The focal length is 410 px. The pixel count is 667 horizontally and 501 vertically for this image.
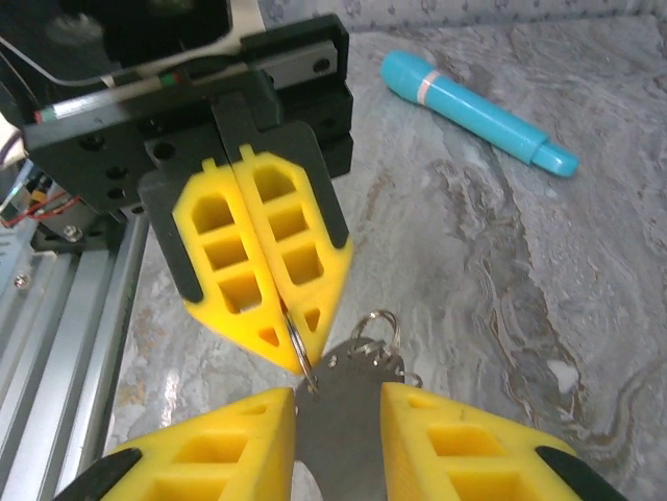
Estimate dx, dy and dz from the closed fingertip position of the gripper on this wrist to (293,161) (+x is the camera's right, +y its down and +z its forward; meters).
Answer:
(-0.013, -0.061, 0.025)

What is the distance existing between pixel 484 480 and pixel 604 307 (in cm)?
29.8

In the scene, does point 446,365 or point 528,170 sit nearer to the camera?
point 446,365

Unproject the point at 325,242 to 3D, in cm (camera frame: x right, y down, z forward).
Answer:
(-0.3, -0.2, 11.7)

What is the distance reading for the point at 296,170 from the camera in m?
0.12

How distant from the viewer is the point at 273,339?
0.381 ft

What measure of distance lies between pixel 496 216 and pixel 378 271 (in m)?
0.12

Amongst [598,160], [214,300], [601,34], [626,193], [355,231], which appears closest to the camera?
[214,300]

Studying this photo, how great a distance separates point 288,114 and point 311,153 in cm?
3.8

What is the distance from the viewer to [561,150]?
14.69 inches

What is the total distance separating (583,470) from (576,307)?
280 millimetres

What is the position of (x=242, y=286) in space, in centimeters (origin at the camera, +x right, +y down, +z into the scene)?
(-2.7, 1.0, 11.7)

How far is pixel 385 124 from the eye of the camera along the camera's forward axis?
444mm

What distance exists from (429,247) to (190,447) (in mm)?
286

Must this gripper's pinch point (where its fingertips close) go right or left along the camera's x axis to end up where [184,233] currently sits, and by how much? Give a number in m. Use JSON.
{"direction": "left", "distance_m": 0.042}

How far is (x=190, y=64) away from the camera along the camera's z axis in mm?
125

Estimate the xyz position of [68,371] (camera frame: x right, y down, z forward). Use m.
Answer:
(-0.179, 0.081, 0.271)

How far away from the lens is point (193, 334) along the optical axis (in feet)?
0.94

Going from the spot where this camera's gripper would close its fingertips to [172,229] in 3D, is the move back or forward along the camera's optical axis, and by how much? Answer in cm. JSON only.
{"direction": "forward", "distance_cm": 1.8}

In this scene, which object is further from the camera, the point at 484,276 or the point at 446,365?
the point at 484,276

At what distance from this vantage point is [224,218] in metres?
0.12

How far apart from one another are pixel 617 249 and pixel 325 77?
12.08 inches

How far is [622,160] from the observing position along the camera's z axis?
0.40m

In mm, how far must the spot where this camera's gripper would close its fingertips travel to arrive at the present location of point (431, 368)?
192

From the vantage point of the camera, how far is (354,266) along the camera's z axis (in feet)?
1.06

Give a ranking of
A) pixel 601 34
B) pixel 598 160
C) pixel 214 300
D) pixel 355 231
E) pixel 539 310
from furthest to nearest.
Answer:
pixel 601 34, pixel 598 160, pixel 355 231, pixel 539 310, pixel 214 300

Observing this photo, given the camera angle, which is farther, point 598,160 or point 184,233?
point 598,160
